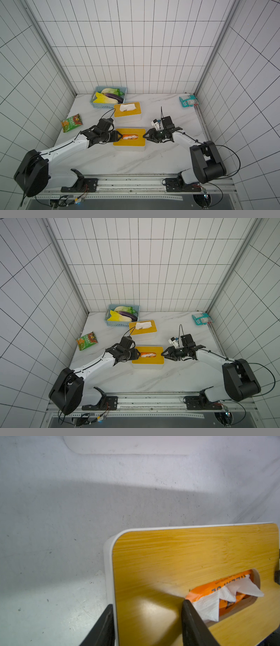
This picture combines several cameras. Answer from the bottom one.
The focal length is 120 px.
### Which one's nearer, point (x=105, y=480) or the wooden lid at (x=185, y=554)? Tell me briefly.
Should be the wooden lid at (x=185, y=554).

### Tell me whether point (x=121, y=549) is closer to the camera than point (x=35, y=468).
yes

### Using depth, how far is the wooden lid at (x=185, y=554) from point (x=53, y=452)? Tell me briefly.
17.0cm or so.

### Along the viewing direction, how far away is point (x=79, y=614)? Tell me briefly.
It's 14.5cm away.

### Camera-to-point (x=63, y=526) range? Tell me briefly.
13.7cm from the camera.

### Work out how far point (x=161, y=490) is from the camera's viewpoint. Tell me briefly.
18.9cm or so.

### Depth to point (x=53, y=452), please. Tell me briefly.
Point (x=53, y=452) sits about 13.2cm away.

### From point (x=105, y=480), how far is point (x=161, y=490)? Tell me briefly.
About 8.7cm, straight-line.

